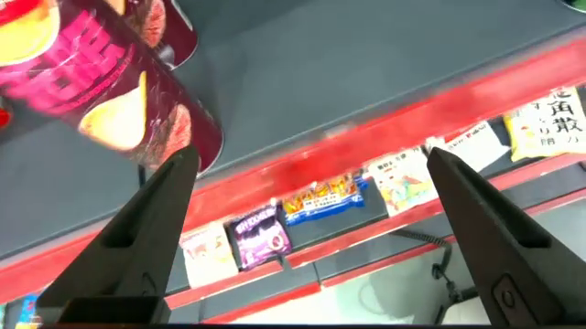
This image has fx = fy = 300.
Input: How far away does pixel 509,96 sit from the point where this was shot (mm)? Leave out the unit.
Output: 228
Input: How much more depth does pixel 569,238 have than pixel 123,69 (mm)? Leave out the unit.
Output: 815
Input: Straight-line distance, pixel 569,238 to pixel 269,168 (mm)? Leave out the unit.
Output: 1208
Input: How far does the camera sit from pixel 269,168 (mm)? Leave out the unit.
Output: 235
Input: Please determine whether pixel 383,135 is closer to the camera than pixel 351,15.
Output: Yes.
